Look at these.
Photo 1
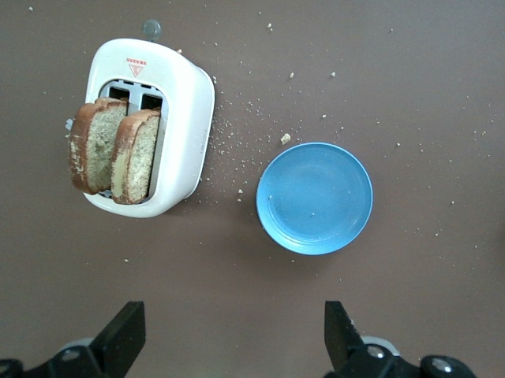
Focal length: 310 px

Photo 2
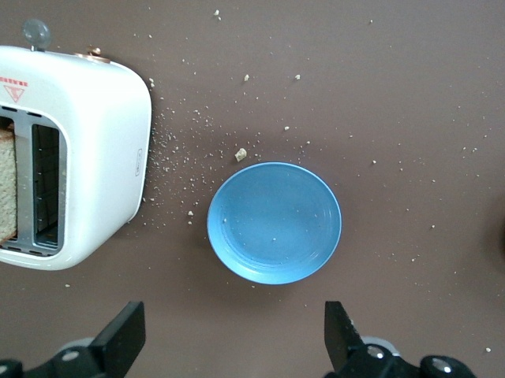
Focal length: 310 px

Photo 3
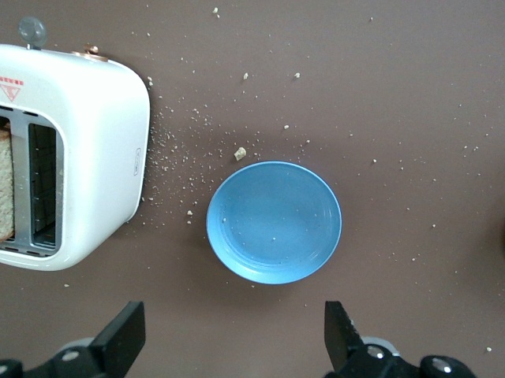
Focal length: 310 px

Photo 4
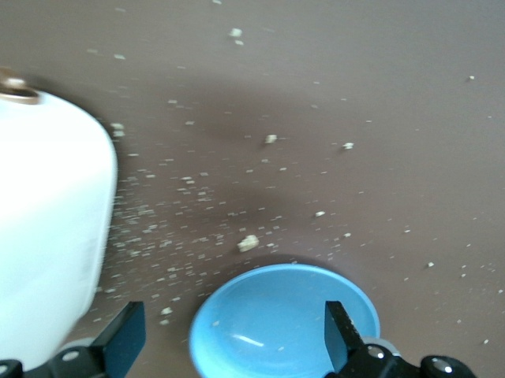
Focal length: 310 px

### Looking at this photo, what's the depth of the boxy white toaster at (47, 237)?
Depth: 174 millimeters.

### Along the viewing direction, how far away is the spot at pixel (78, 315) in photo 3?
About 538 millimeters from the camera.

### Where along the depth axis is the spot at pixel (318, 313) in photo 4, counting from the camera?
327 millimeters from the camera.

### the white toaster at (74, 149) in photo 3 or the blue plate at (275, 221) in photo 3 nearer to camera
The nearer one is the white toaster.

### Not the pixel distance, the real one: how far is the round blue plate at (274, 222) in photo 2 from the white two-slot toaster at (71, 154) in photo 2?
Approximately 284 millimeters.

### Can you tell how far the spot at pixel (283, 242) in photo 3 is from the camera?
Close to 475 millimeters.

